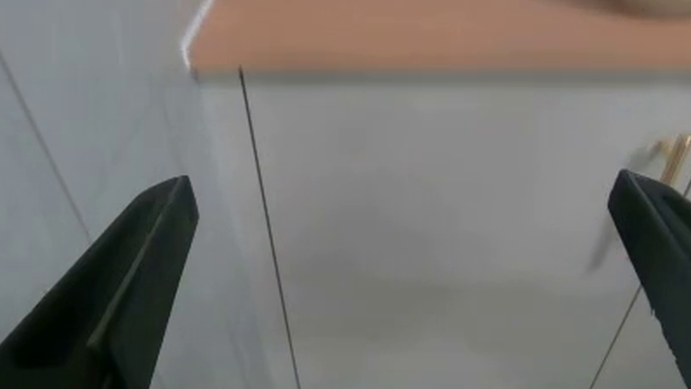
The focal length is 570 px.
Input: Work out how far the surface at <105, 23> is from the surface at <141, 49>.
Output: around 42 mm
Input: How distant is the surface at <160, 19> from the surface at <139, 44>?
Output: around 34 mm
Input: Could you check which is nearer to the camera, the surface at <160, 19> or the surface at <105, 23>?
Output: the surface at <105, 23>
Input: Is the surface at <141, 49> more than 400 mm from where the picture was taken? (yes/no)
Output: no
Input: How far from the camera would you say the surface at <139, 44> is?
Output: around 344 mm
